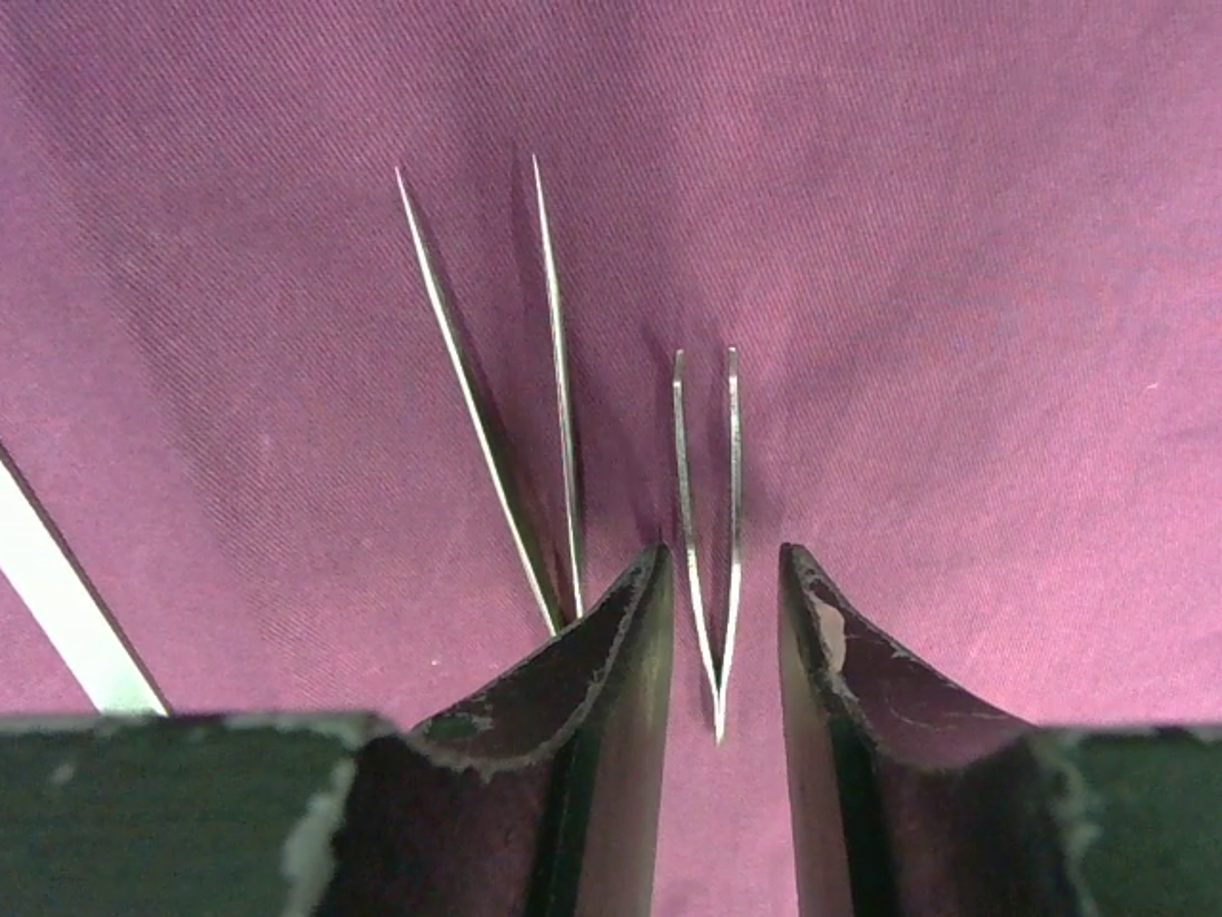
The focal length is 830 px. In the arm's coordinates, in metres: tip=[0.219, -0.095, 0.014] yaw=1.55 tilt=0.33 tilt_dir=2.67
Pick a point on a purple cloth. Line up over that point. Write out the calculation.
Purple cloth: pixel (1093, 247)
Going straight down, the gripper lands at: (717, 544)
Error right in the image ≈ 0.061 m
Error up in the image ≈ 0.054 m
Image right, in the arm's axes = (cos(yaw), sin(yaw)) = (cos(1.55), sin(1.55)) = (0.021, 1.000)
Image up, in the arm's axes = (-sin(yaw), cos(yaw)) = (-1.000, 0.021)
Move = error right × image right + error up × image up = 0.061 × (0.021, 1.000) + 0.054 × (-1.000, 0.021) = (-0.053, 0.062) m
Goal = tip + move = (0.219, -0.095) + (-0.053, 0.062) = (0.166, -0.033) m
Distance to move = √((-0.053)² + 0.062²) = 0.082 m
Lined up before the move (within 0.02 m)? 0.082 ≥ 0.02, so no
